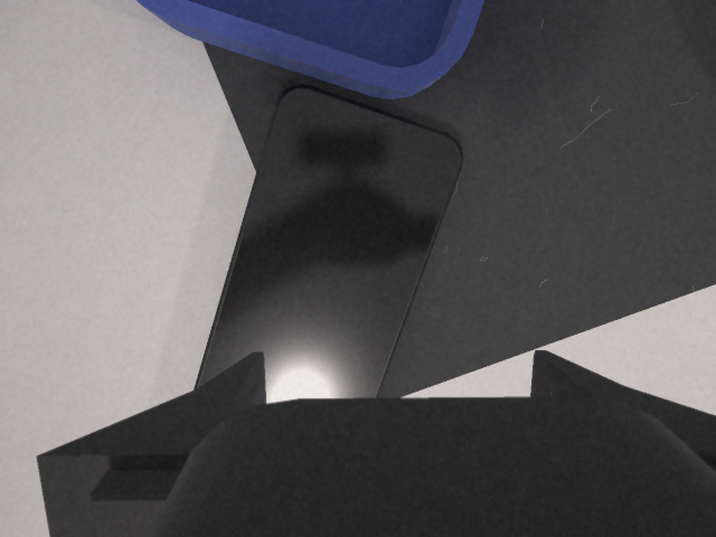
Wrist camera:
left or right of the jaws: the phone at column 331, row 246 Going by the photo, left.
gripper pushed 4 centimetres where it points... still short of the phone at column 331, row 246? yep
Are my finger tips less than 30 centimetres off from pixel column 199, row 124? yep
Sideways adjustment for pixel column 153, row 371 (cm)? Just about 9.6 centimetres left.
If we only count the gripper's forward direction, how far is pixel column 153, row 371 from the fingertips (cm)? 9.9 centimetres in the pointing direction.
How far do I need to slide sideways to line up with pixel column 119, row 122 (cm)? Something like 10.1 centimetres left.
